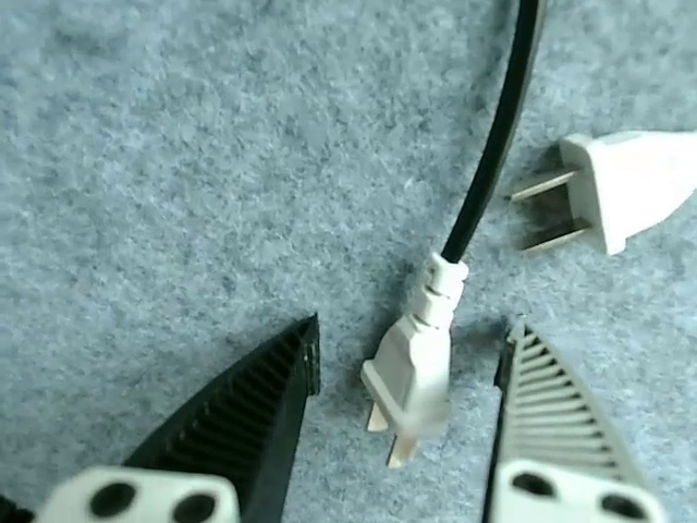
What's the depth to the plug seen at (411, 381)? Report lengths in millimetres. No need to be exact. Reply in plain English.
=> From the viewpoint of this photo, the plug seen at (411, 381) is 103mm away.
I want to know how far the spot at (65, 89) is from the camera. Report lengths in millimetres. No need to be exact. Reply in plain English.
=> Measured from the camera, the spot at (65, 89) is 94mm away.
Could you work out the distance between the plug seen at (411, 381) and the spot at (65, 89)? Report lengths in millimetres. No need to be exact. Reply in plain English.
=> The distance from the plug seen at (411, 381) to the spot at (65, 89) is 89mm.
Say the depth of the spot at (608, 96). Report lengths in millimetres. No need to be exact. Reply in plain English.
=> The spot at (608, 96) has a depth from the camera of 96mm.
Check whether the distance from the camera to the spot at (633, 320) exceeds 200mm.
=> no
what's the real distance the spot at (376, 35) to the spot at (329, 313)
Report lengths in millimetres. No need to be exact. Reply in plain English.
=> The 3D distance between the spot at (376, 35) and the spot at (329, 313) comes to 61mm.
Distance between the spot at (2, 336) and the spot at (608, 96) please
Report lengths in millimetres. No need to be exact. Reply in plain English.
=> The segment joining the spot at (2, 336) and the spot at (608, 96) has a length of 145mm.
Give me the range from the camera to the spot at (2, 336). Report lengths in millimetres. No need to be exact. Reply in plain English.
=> From the lens, the spot at (2, 336) is about 120mm away.
